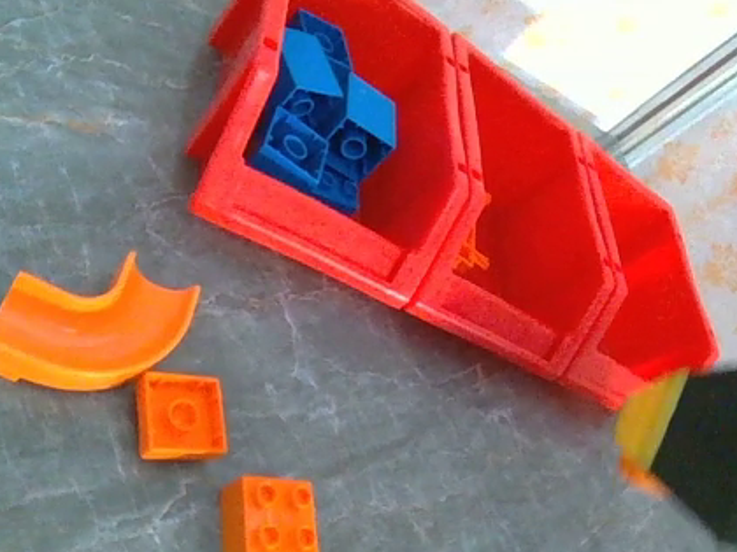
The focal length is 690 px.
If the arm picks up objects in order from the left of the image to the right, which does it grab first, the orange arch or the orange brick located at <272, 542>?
The orange arch.
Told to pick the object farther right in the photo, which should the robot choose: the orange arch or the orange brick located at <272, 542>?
The orange brick.
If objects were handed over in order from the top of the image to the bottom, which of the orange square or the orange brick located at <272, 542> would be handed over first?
The orange square.
